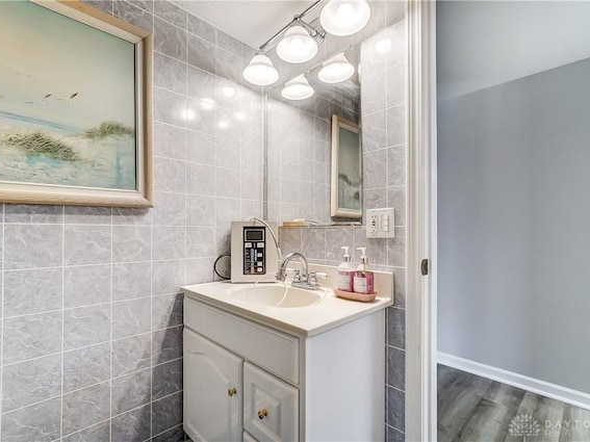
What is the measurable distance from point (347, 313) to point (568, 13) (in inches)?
73.5

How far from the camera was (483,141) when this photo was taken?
2078 millimetres

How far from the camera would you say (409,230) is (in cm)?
106

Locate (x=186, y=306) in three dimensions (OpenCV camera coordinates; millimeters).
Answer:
(-515, 405, 1304)

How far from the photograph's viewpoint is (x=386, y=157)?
115 cm

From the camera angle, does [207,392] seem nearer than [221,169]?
Yes

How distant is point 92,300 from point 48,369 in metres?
0.26

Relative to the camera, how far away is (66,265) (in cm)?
103

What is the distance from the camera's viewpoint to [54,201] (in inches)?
38.4

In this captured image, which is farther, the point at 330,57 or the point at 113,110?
the point at 330,57

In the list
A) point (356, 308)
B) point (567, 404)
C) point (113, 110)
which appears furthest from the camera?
point (567, 404)

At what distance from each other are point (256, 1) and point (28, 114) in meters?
1.08

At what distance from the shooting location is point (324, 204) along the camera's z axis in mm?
1389

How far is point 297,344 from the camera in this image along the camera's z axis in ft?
2.57

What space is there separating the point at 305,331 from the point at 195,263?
84cm

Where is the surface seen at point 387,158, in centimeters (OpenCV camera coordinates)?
(38, -26, 115)

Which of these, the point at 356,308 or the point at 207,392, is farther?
the point at 207,392

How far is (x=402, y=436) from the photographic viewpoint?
1.06m

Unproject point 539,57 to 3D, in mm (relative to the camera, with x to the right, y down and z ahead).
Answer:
(1510, -1010, 1727)

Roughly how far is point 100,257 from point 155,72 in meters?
0.86

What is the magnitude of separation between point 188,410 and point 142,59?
159 cm

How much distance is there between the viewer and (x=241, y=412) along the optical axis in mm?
968

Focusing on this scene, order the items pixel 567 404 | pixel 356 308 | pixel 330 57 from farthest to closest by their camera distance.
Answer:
pixel 567 404 → pixel 330 57 → pixel 356 308
